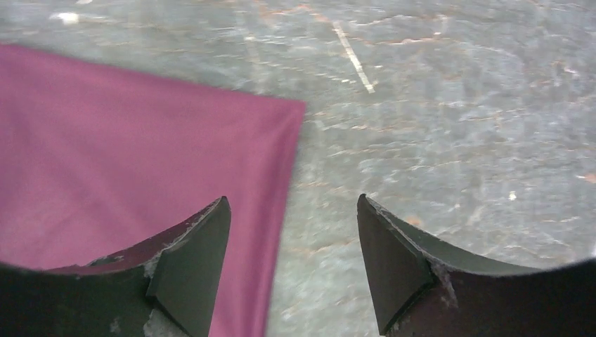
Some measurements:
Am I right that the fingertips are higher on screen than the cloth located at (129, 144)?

no

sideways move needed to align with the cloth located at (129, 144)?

12.8 centimetres left

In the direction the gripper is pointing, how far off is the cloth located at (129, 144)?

about 8.2 centimetres

